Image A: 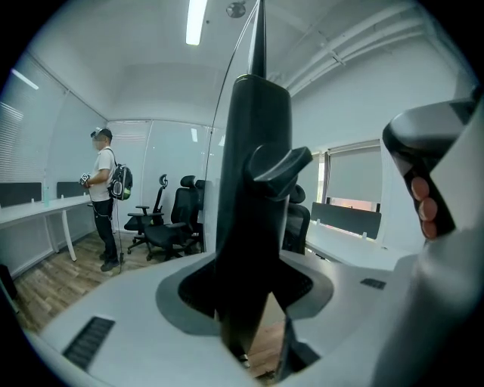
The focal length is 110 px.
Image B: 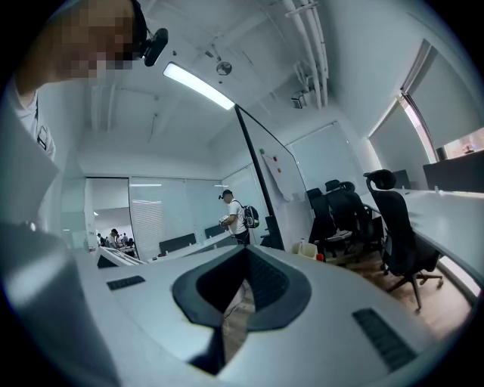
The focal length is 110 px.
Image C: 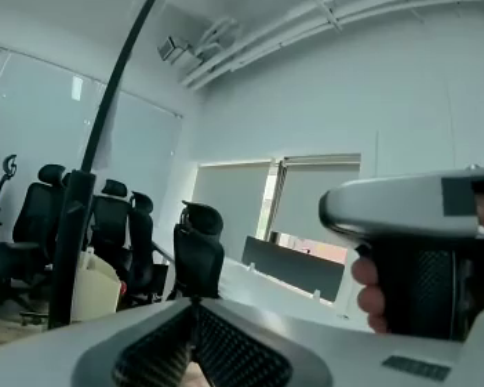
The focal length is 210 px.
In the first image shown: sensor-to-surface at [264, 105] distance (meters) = 0.07
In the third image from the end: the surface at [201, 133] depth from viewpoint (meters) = 2.10
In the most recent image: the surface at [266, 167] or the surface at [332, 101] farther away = surface at [266, 167]
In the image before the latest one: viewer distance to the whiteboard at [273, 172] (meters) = 0.52
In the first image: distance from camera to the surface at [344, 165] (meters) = 1.15
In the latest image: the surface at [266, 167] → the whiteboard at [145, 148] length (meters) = 1.53
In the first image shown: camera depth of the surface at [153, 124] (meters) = 1.73
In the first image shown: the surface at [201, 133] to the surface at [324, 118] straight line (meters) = 2.22
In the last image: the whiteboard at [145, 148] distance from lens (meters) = 2.41
